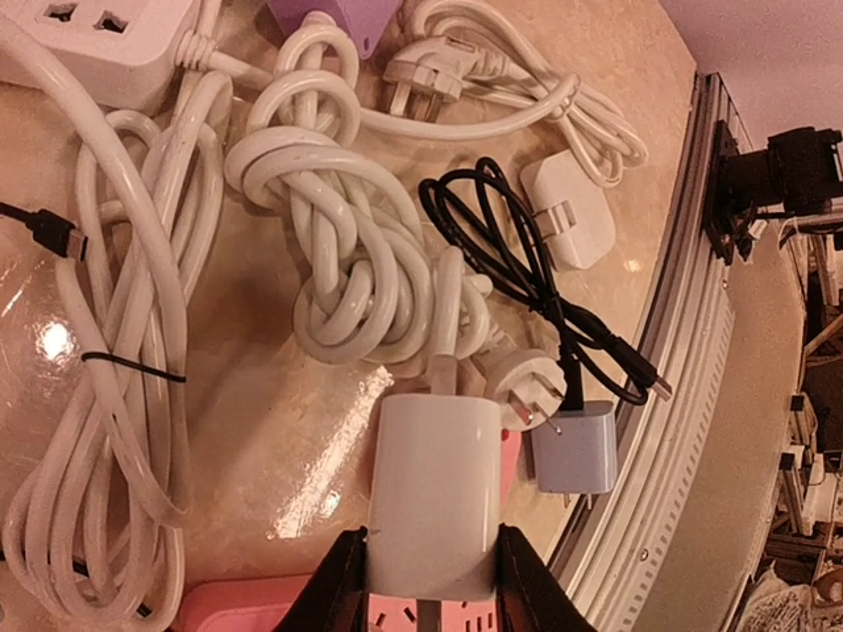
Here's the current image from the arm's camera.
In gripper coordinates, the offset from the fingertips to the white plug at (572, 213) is 8.1 cm to the right, 3.1 cm up and 17.8 cm forward.
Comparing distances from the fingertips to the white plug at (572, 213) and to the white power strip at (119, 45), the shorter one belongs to the white power strip.
